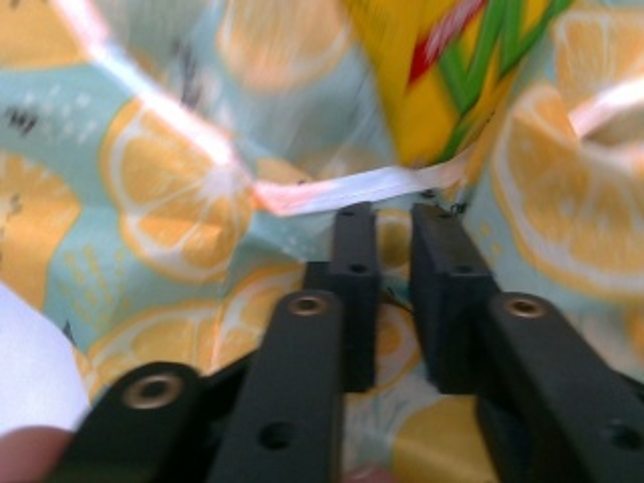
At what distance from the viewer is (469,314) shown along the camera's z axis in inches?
2.90

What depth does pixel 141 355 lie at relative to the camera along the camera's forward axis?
4.03 inches

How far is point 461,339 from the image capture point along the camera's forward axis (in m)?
0.07

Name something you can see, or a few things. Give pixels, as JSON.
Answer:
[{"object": "box", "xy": [429, 81]}, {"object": "strap", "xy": [339, 190]}]

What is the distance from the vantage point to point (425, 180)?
11.7 cm

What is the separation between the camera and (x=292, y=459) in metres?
0.05

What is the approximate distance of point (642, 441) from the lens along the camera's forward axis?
0.149 ft
